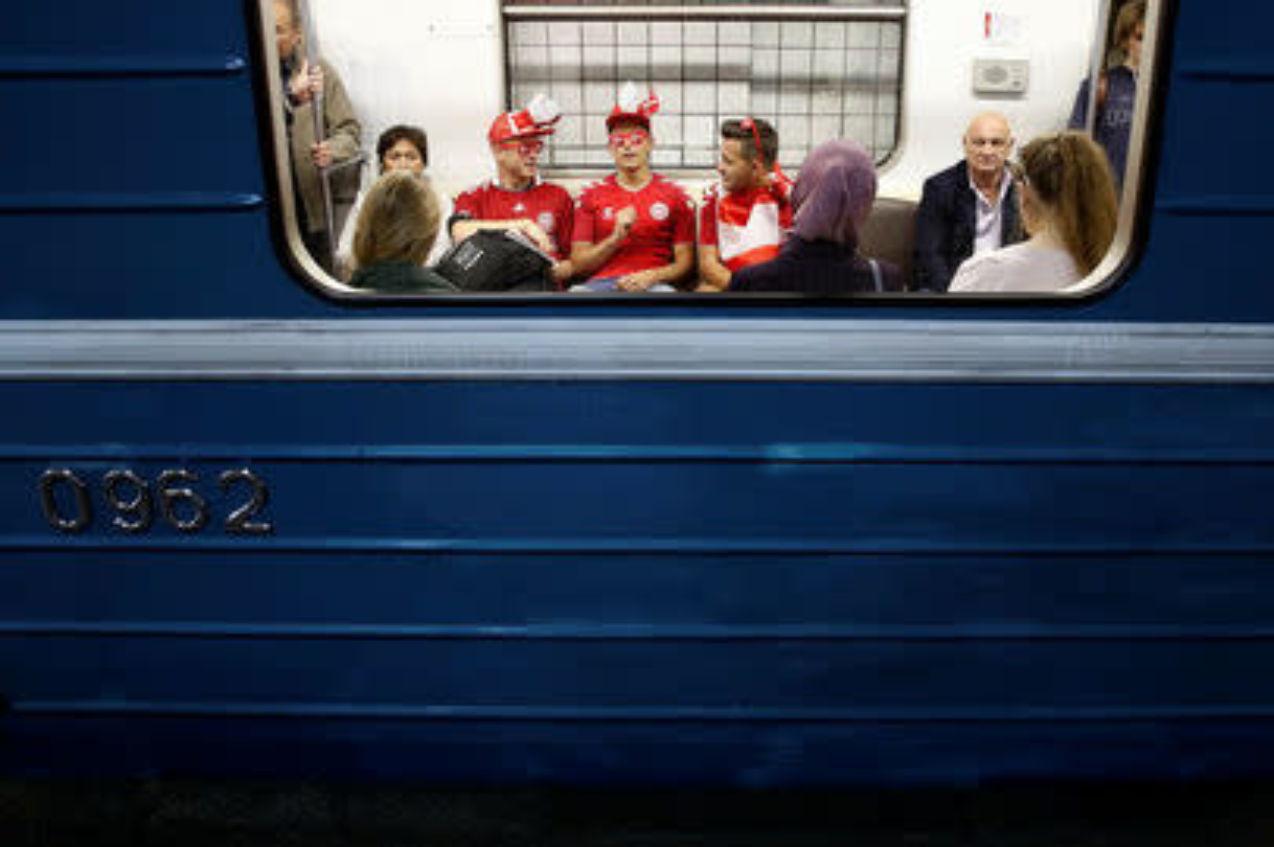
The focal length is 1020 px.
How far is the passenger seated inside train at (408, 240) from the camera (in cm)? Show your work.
Endpoints: (401, 171), (401, 293)
True span ≈ 26.4 cm
Span in pixels = 293 - 171 = 122 px
Distance = focal length × true span / span in pixels = 1020 × 26.4 / 122 = 220.7 cm
